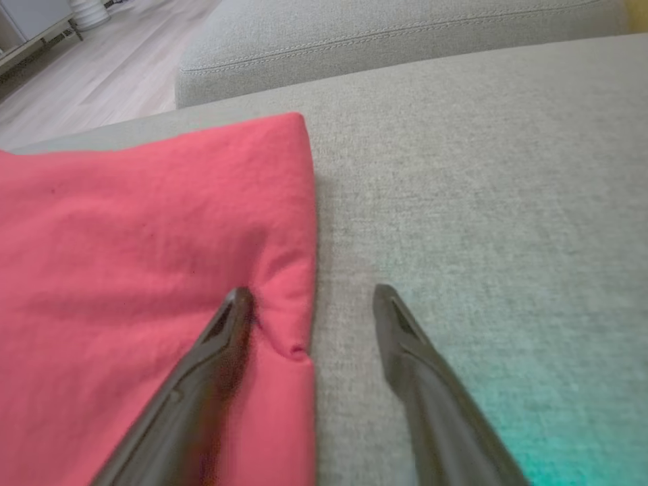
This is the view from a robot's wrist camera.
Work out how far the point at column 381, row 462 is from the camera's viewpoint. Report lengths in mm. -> around 70mm
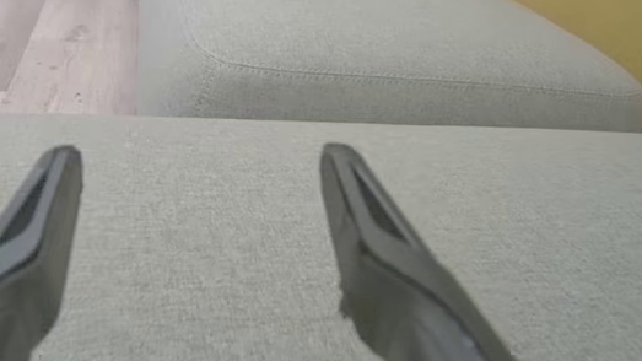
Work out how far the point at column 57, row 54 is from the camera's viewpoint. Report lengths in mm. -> around 1273mm
